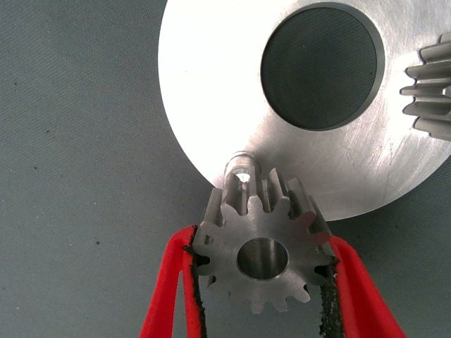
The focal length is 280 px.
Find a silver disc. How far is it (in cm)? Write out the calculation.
Location: (356, 167)
Edge pixels: (165, 110), (402, 110)
Span in pixels = 402 - 165 = 237 px
Actual span ≈ 10.0 cm
Depth = focal length · actual span / span in pixels = 280 · 10.0 / 237 = 11.8 cm
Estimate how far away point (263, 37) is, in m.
0.109
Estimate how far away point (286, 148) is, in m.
0.122
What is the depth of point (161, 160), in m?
0.132
